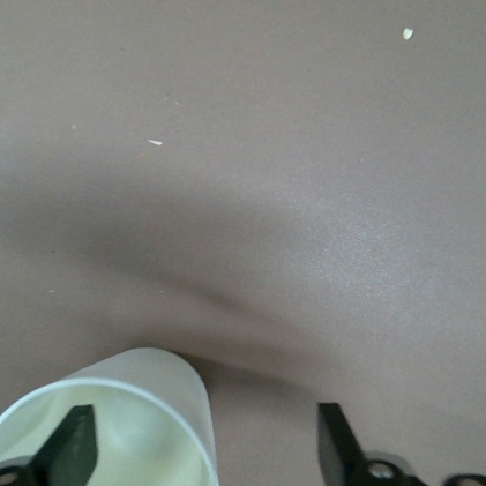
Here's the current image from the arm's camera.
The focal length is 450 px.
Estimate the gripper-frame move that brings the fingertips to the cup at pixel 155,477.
left 2.5 cm; down 4.5 cm; forward 3.1 cm
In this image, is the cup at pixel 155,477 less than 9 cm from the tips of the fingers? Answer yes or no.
yes
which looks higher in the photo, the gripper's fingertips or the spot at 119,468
the gripper's fingertips
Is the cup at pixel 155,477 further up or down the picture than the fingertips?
down
